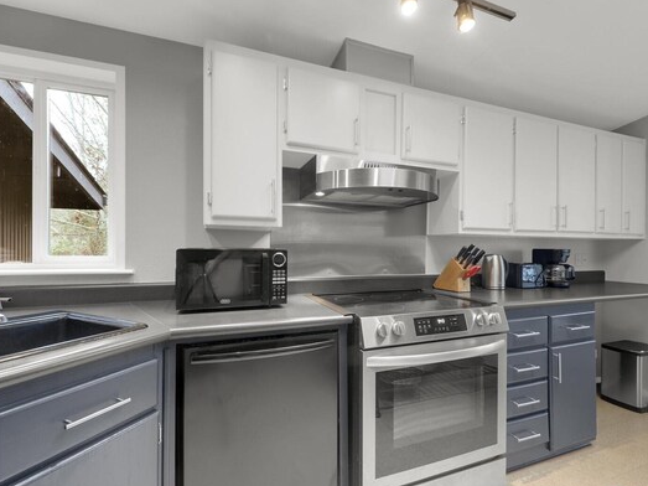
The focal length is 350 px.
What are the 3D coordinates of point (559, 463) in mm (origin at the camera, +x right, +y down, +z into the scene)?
(1340, 1254, 1971)

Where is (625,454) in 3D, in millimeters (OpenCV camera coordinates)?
(1782, 1252, 2053)

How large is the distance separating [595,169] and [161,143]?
3.08m

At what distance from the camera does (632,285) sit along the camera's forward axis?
2.87 meters

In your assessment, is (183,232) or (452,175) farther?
(452,175)

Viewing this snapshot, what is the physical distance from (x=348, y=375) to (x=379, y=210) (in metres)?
1.19

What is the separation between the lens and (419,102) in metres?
2.07

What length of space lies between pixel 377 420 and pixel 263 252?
2.86 ft

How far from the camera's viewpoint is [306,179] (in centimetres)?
196

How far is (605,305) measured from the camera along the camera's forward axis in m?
3.25

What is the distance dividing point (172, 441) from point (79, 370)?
0.44 metres

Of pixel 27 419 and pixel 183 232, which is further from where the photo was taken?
pixel 183 232

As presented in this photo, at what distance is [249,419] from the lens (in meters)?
1.28

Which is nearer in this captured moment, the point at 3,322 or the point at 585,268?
the point at 3,322

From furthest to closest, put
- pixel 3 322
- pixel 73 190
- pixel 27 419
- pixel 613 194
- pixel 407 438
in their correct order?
pixel 613 194, pixel 73 190, pixel 407 438, pixel 3 322, pixel 27 419

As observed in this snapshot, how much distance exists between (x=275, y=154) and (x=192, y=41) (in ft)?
2.64

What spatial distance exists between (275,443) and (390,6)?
2057 millimetres

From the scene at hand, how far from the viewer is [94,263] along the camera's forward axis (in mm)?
1792

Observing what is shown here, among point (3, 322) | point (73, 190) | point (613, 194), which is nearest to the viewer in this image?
point (3, 322)

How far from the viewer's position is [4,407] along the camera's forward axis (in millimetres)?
767

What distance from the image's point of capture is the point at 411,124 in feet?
6.72

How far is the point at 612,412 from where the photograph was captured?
2621mm

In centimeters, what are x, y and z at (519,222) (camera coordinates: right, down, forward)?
(134, -14, 240)
